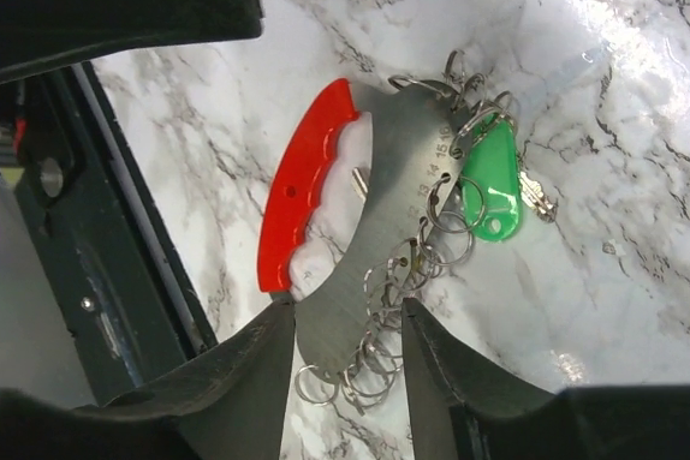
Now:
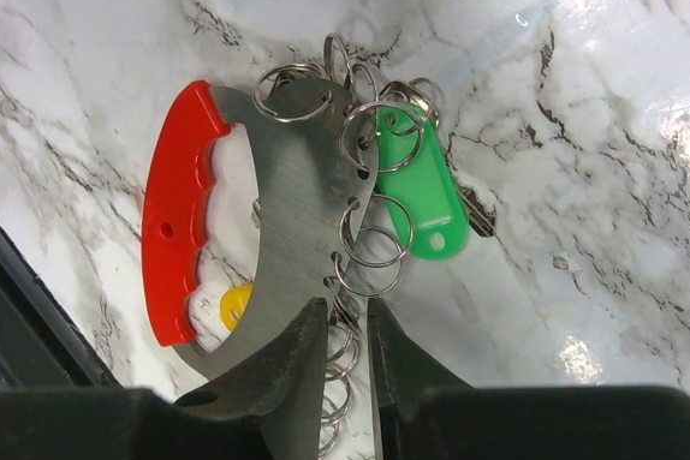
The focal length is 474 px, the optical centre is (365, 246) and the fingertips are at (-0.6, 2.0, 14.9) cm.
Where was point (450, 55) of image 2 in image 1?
[531, 82]
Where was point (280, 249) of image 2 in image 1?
[379, 212]
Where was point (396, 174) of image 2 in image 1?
[478, 165]
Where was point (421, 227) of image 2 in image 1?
[489, 211]
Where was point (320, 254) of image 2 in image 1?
[411, 218]
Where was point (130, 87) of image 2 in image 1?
[283, 100]
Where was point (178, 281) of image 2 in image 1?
[289, 235]
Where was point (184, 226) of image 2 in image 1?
[305, 189]
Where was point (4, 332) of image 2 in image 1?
[134, 296]
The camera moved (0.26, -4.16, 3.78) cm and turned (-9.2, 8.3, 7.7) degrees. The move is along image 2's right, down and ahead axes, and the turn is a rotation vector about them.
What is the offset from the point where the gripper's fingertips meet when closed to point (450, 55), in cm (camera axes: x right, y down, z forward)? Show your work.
In image 1: (531, 82)
Lens distortion: small
Corrected for the turn = (531, 82) rotated by (9.2, -8.3, -7.7) degrees = (437, -18)
Shift in y = -18 - 55 = -73 px
Pixels from centre = -18 - 246 = -264 px
Depth = (focal length * move down - pixels from centre * move ahead) / shift = (474 * (-4.16) - (-264) * 3.78) / (-73) = (-1971.84 - (-997.92)) / (-73) = -973.92 / (-73) = 13.3 cm
Right of the camera = (x - centre x) * depth / focal length = (450 - 365) * 13.3 / 474 = 2.4 cm
Down from the camera = (y - centre y) * depth / focal length = (55 - 246) * 13.3 / 474 = -5.4 cm
From the fingertips = (right, down, depth) - fingertips = (2.4, -5.4, 13.3) - (-0.6, 2.0, 14.9) = (3.0, -7.4, -1.6) cm
If I closed now, would that point be between the fingertips? no
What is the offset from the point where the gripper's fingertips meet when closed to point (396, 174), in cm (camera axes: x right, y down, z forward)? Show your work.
In image 1: (478, 165)
Lens distortion: small
Corrected for the turn = (478, 165) rotated by (9.2, -8.3, -7.7) degrees = (394, 76)
Shift in y = 76 - 174 = -98 px
Pixels from centre = 76 - 246 = -170 px
Depth = (focal length * move down - pixels from centre * move ahead) / shift = (474 * (-4.16) - (-170) * 3.78) / (-98) = (-1971.84 - (-642.6)) / (-98) = -1329.24 / (-98) = 13.6 cm
Right of the camera = (x - centre x) * depth / focal length = (396 - 365) * 13.6 / 474 = 0.9 cm
Down from the camera = (y - centre y) * depth / focal length = (174 - 246) * 13.6 / 474 = -2.1 cm
From the fingertips = (right, down, depth) - fingertips = (0.9, -2.1, 13.6) - (-0.6, 2.0, 14.9) = (1.5, -4.1, -1.3) cm
If I closed now, would that point be between the fingertips? no
